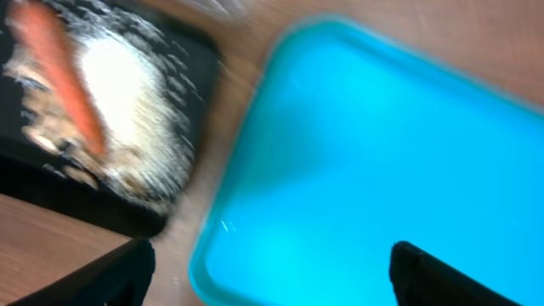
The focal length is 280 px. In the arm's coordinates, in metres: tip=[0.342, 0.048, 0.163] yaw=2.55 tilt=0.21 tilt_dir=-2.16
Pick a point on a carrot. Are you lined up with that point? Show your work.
Carrot: at (38, 31)
Where the gripper would land: (271, 146)
Offset right in the picture ≈ -0.189 m
Offset up in the picture ≈ 0.096 m
Picture right, in the arm's axes = (cos(yaw), sin(yaw)) = (cos(2.55), sin(2.55)) = (-0.830, 0.558)
Picture up, in the arm's axes = (-sin(yaw), cos(yaw)) = (-0.558, -0.830)
Move = offset right × picture right + offset up × picture up = -0.189 × (-0.830, 0.558) + 0.096 × (-0.558, -0.830) = (0.103, -0.185) m
Target = tip + move = (0.342, 0.048) + (0.103, -0.185) = (0.445, -0.137) m
Length of the move = √(0.103² + (-0.185)²) = 0.212 m
Lined up (within 0.02 m)? 0.212 ≥ 0.02, so no
